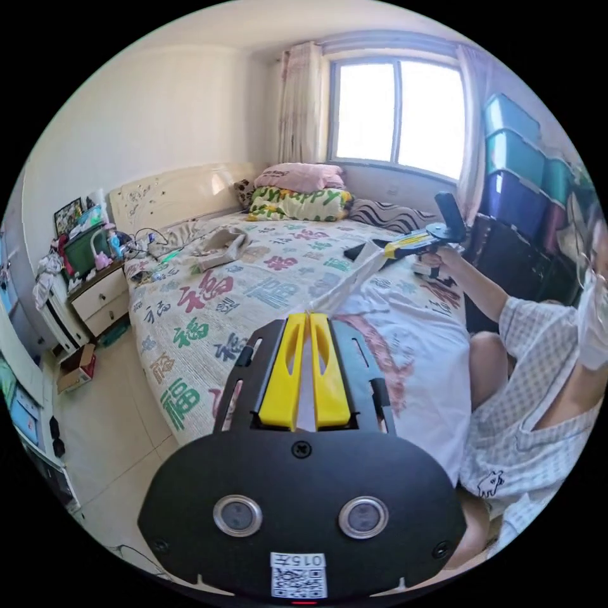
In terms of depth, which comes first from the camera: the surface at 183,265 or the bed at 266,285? bed at 266,285
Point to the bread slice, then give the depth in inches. No bread slice visible.
